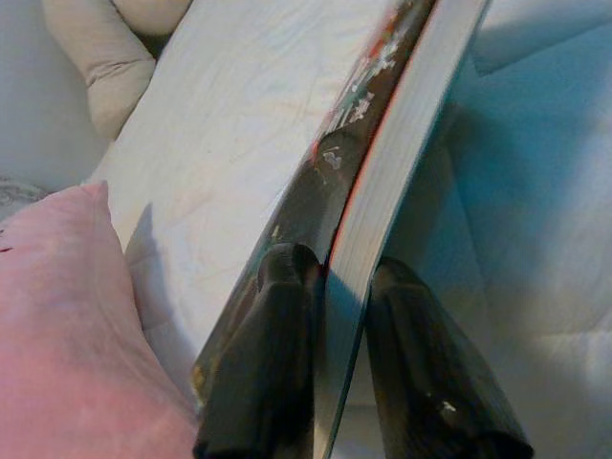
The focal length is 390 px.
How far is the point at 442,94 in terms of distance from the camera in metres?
0.101

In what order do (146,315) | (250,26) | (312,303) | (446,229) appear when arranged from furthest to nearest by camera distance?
1. (250,26)
2. (146,315)
3. (446,229)
4. (312,303)

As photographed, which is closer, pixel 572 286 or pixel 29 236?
pixel 572 286

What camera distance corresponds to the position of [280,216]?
0.450ft

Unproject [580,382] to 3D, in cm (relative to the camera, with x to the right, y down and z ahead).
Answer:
(8.2, 4.6, 11.6)

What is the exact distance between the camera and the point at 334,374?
0.290ft

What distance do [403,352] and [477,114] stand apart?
5.08 inches

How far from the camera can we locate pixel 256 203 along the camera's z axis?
0.272 meters

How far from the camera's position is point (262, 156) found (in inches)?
11.61

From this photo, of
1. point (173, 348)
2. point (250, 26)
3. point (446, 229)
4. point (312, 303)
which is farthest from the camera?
point (250, 26)

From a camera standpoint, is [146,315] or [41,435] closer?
[41,435]

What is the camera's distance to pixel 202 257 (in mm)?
302

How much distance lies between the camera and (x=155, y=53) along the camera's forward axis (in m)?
1.048

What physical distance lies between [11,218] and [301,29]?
0.314m

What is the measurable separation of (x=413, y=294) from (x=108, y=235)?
0.367 m

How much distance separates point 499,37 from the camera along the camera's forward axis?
0.551ft

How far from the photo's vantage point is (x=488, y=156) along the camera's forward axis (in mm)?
150

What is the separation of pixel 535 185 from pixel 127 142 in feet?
2.823

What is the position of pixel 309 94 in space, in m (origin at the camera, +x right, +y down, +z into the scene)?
(0.000, -0.097, 0.280)

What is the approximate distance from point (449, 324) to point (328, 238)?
38mm

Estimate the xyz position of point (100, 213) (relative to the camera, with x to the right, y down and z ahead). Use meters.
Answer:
(-0.215, -0.016, 0.400)

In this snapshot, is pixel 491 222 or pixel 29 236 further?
pixel 29 236

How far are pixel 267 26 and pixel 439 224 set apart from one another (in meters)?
0.370
